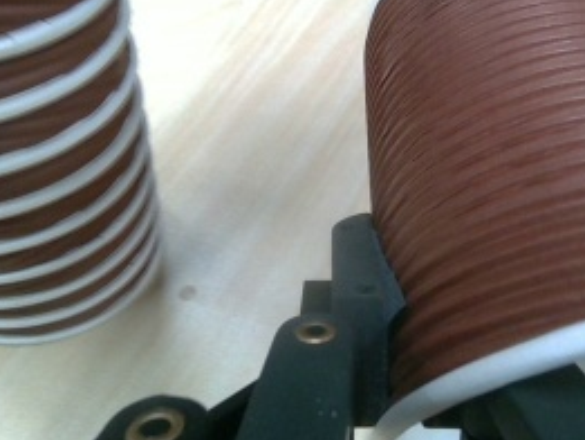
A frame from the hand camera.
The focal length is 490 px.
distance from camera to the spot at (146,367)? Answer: 179 mm
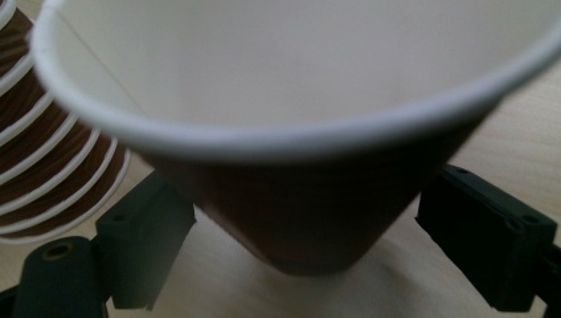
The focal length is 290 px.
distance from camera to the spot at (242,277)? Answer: 127 mm
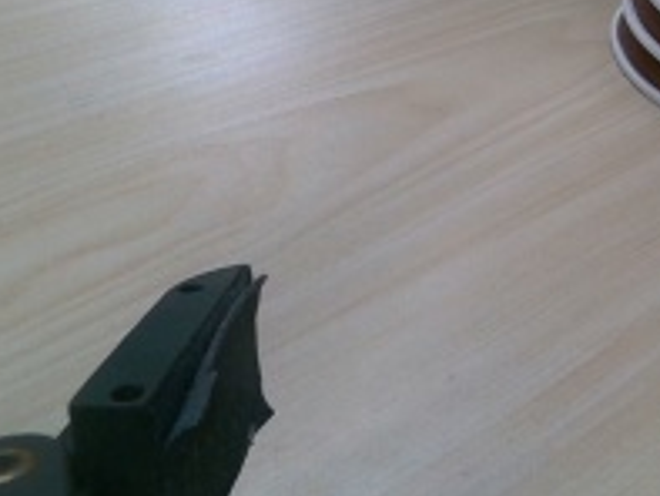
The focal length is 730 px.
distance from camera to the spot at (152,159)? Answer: 218 mm
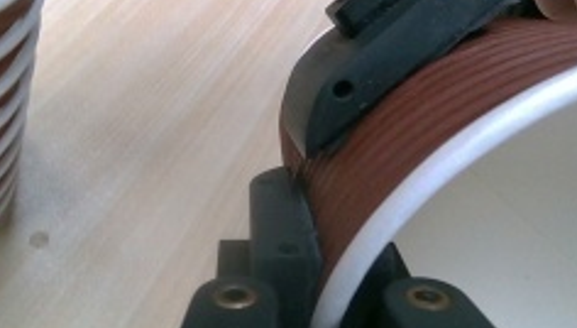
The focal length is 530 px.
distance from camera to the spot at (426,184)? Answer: 77 mm
